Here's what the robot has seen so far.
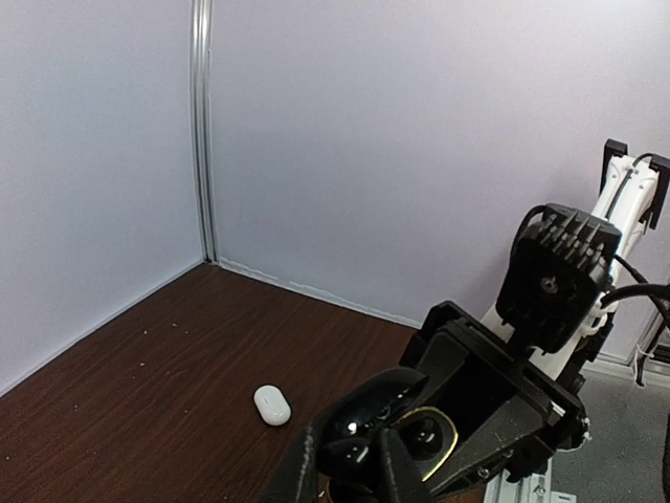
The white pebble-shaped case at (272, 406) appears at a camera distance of 44 centimeters.
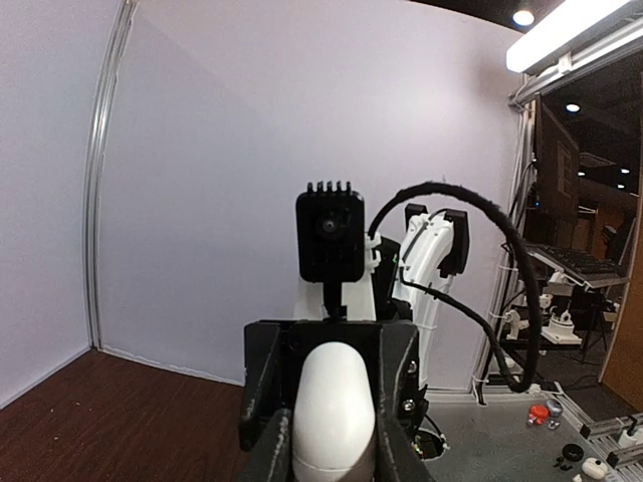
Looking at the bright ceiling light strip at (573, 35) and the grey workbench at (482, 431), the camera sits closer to the bright ceiling light strip.
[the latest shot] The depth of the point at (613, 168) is 346 centimeters.
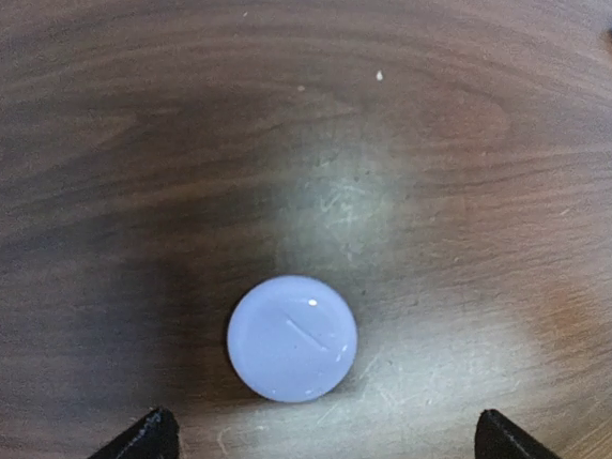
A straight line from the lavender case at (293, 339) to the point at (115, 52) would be 15 centimeters long.
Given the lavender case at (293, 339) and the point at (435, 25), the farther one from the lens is the point at (435, 25).
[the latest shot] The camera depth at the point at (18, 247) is 13 centimeters.
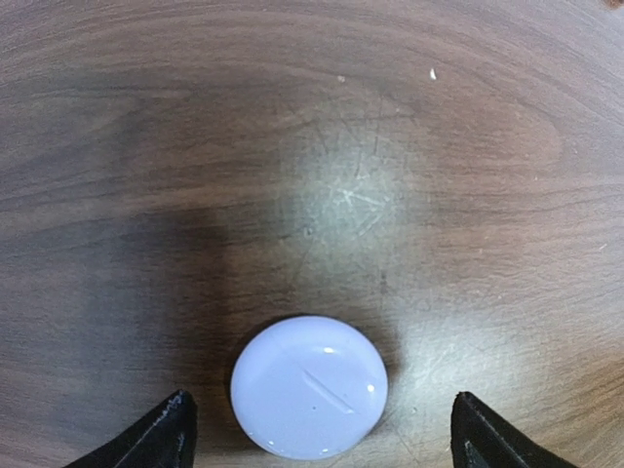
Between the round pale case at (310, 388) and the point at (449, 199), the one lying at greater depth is the point at (449, 199).
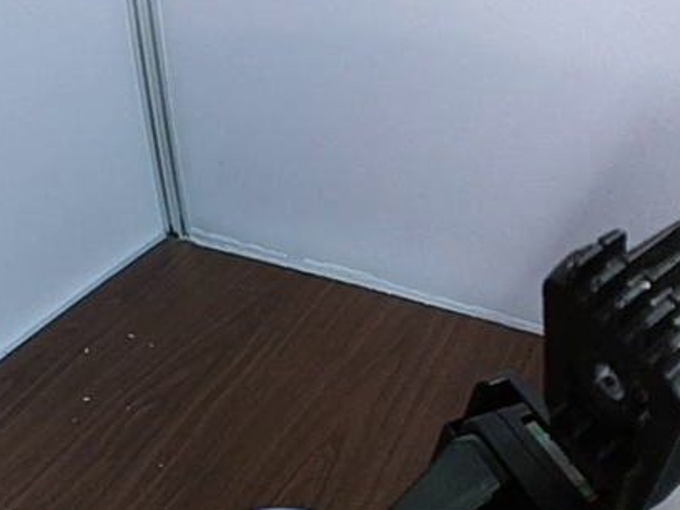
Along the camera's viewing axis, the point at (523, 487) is 13 centimeters out.
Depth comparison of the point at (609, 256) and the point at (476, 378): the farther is the point at (476, 378).
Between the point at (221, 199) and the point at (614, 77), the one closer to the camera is the point at (614, 77).
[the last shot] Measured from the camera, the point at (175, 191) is 88 centimeters away.
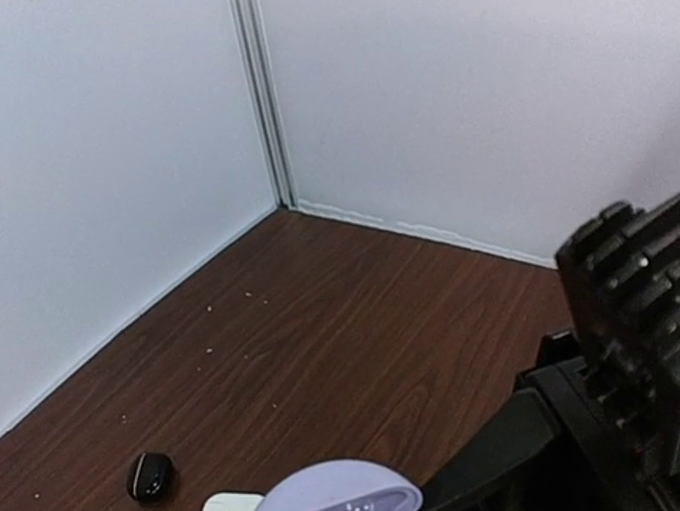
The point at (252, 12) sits 73 centimeters from the camera.
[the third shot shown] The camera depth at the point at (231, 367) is 14 centimeters.
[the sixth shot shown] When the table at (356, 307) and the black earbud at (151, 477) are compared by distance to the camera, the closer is the black earbud.
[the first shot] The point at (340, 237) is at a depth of 71 centimeters.
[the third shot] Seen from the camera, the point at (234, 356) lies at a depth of 12 centimeters.
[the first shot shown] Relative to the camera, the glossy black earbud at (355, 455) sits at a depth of 8 centimeters.
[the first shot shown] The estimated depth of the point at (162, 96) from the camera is 62 centimeters.
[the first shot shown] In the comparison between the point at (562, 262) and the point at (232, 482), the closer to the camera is the point at (562, 262).
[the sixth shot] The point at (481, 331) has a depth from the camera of 54 centimeters.
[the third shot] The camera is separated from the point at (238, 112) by 15 centimeters.
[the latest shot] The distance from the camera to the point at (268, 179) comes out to 89 centimeters.
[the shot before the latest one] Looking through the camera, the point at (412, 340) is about 63 centimeters away.
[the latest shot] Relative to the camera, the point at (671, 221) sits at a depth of 6 centimeters.
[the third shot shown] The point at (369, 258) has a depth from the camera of 15 centimeters.
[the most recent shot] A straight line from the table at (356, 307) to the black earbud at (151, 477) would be 32 centimeters long.
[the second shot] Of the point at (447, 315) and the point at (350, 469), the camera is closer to the point at (350, 469).
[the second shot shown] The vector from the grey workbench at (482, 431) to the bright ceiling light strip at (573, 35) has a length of 75 centimeters.
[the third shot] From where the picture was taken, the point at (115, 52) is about 14 centimeters away.
